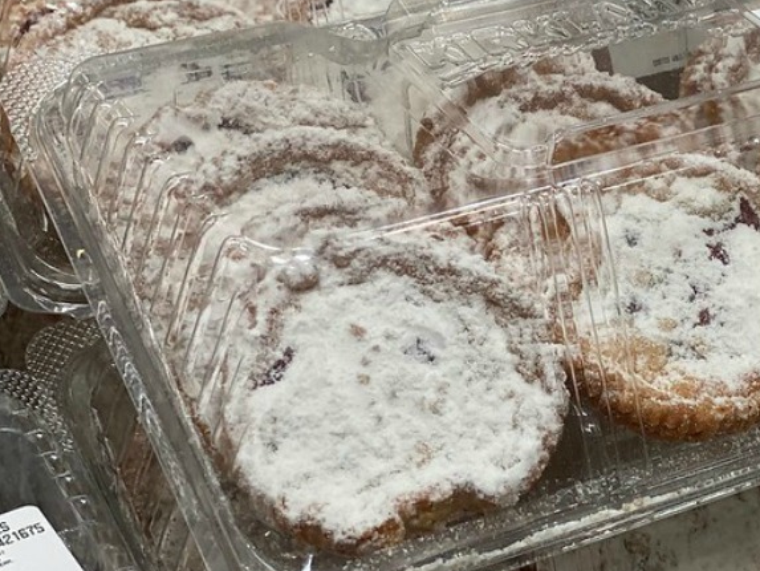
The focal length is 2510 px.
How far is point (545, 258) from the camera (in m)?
0.60
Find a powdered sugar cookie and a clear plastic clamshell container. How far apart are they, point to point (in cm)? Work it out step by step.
Powdered sugar cookie: at (389, 392), depth ≈ 57.5 cm
Clear plastic clamshell container: at (504, 282), depth ≈ 59.3 cm
Difference in the image plane ≈ 3.5 cm
Depth difference = 59.3 - 57.5 = 1.8 cm
Distance = √(difference in the image plane² + depth difference²) = √(3.5² + 1.8²) = 3.9 cm
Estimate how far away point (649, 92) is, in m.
0.64
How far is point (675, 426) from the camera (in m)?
0.60
